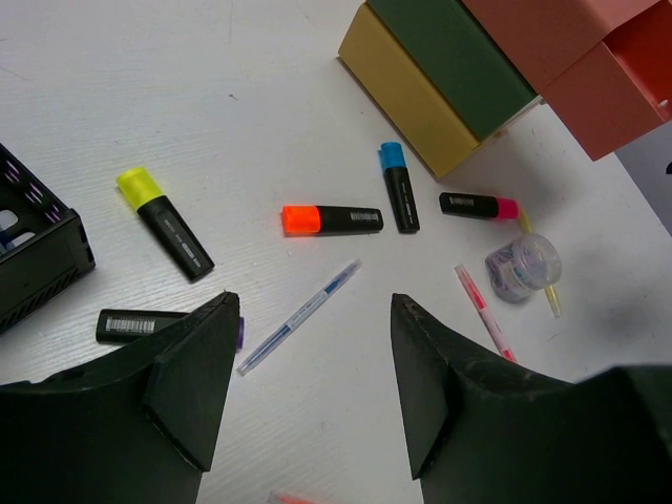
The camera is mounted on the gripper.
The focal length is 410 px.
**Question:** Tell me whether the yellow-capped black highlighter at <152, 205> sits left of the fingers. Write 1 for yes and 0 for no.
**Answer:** 1

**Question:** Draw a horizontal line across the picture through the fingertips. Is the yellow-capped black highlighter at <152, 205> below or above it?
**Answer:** Above.

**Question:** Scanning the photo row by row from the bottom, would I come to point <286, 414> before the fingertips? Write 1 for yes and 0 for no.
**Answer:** 1.

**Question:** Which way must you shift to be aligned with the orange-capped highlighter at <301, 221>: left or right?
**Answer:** Left.

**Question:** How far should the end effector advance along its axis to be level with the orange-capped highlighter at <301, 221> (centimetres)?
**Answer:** Roughly 18.6 cm.

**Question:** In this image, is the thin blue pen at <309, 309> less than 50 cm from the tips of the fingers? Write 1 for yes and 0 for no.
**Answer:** 1

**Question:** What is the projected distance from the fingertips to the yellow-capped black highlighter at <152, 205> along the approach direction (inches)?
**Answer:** Roughly 6.3 in.

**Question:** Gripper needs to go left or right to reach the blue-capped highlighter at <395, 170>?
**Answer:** Right.

